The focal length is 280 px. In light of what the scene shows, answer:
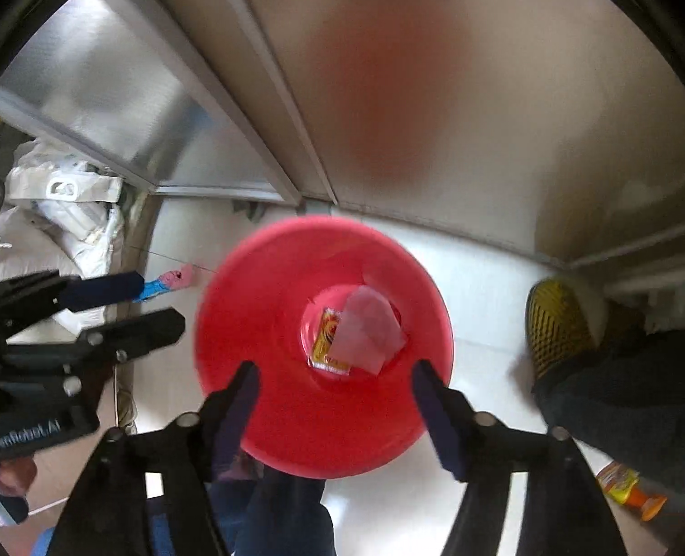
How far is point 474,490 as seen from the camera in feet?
0.160

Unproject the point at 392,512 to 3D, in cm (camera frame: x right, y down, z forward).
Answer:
(10.4, 46.9, 39.9)

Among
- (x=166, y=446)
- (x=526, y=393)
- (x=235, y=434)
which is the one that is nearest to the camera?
(x=166, y=446)

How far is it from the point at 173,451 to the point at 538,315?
1.695 ft

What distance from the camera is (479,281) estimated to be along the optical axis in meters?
0.420

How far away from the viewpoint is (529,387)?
39.1cm

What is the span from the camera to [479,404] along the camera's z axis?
39.4cm

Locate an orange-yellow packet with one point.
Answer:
[625, 487]

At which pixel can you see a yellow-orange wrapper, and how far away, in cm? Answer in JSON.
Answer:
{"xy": [323, 341], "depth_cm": 38.0}

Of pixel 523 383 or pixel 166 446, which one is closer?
pixel 166 446

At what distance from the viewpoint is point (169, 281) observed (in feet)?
1.684

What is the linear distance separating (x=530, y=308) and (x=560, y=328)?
0.072 m

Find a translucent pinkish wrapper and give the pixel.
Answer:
(366,327)

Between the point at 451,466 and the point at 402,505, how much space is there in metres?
0.517

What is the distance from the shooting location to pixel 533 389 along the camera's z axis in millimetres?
386

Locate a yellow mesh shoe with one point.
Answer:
(556, 324)

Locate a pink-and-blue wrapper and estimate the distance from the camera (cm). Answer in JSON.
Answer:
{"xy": [167, 281], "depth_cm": 51.2}

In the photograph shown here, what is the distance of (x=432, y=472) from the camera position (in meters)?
0.400

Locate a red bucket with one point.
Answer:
(262, 292)

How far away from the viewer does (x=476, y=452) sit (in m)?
0.061

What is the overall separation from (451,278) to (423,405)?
0.368 metres

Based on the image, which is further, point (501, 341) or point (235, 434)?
point (501, 341)

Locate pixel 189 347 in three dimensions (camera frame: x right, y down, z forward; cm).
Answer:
(-32.6, 14.4, 51.2)
